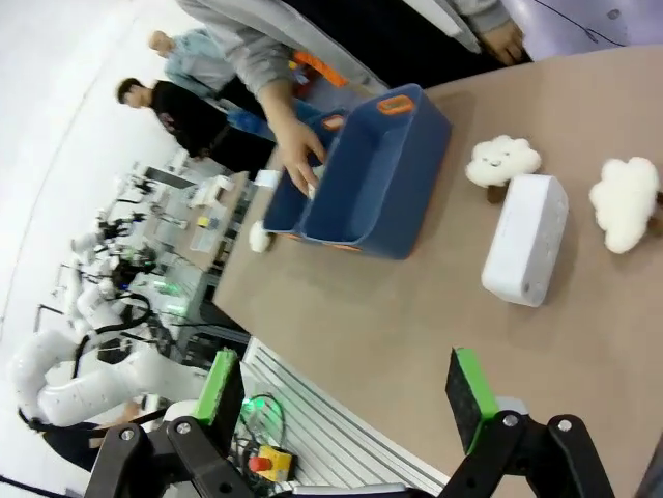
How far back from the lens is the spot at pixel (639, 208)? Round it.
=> 0.26 meters
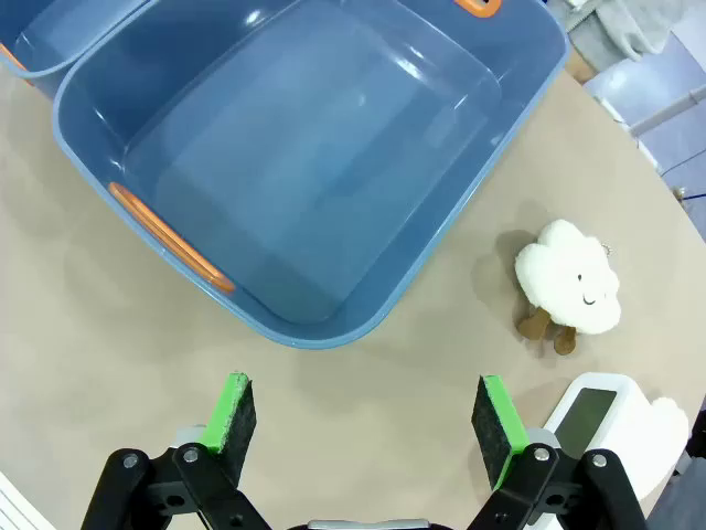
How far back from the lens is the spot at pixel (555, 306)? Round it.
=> 0.25 meters
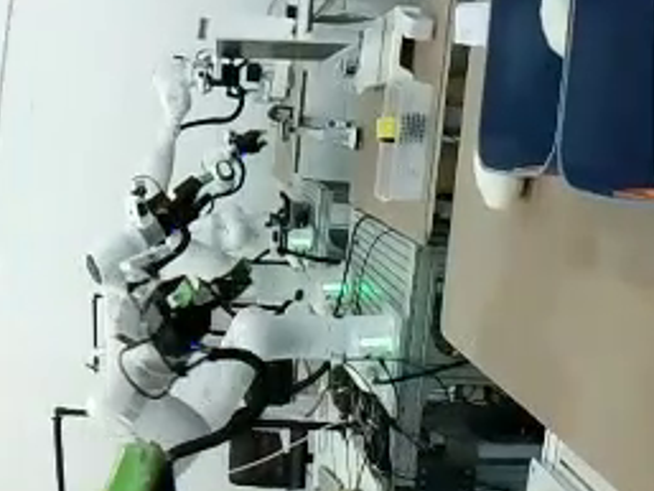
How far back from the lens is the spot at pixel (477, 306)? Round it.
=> 1.11 meters
